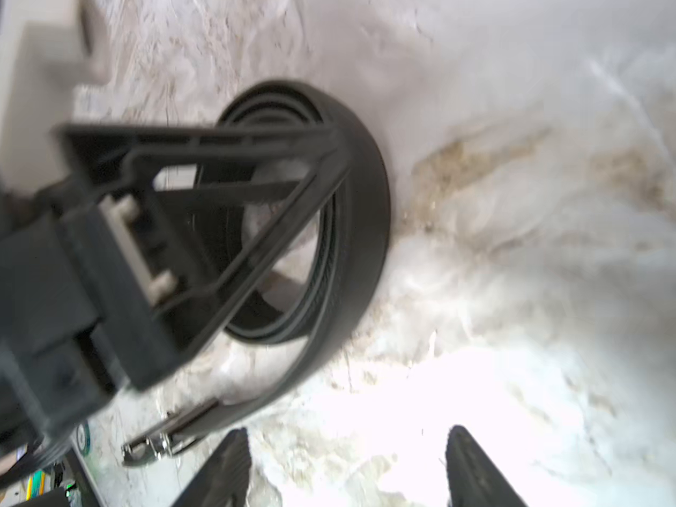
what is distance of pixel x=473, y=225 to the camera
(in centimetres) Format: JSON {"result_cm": 14.4}
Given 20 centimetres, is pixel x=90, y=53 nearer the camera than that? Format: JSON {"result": true}
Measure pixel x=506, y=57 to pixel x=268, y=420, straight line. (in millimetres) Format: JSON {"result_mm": 219}
